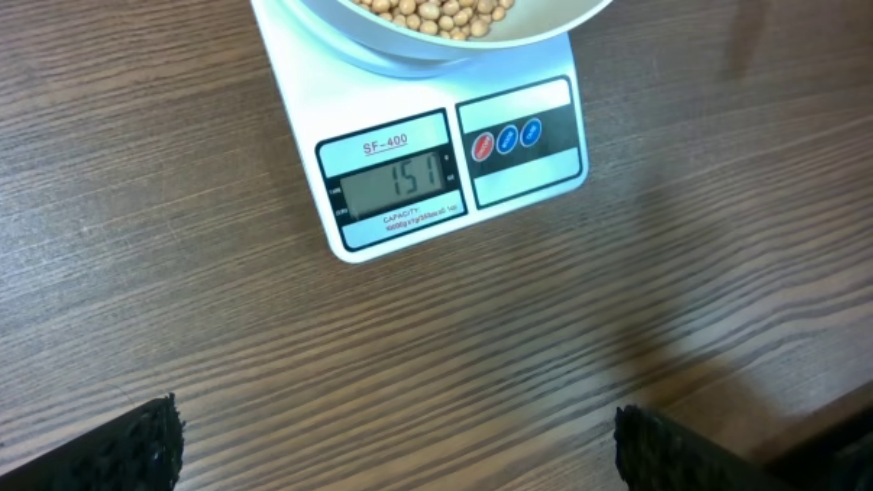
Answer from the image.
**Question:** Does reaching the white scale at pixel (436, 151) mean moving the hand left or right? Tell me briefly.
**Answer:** Right for the white scale.

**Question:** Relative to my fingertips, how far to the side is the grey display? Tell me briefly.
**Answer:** Roughly 0.7 cm left.

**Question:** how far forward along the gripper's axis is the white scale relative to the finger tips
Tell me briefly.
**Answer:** Estimated 16.5 cm.

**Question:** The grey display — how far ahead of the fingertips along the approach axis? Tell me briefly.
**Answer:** About 15.6 cm.

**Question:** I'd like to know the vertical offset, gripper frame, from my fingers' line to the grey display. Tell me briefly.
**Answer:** 0.5 cm up in the tool frame.

